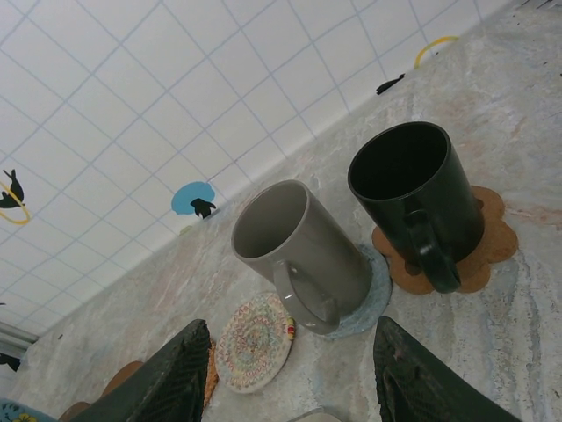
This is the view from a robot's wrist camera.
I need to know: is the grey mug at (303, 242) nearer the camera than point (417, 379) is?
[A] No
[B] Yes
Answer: [A]
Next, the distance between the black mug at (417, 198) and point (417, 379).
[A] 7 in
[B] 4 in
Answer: [A]
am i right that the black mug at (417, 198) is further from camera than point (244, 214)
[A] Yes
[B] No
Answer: [B]
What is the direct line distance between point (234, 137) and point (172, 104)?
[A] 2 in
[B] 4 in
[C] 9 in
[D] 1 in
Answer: [B]
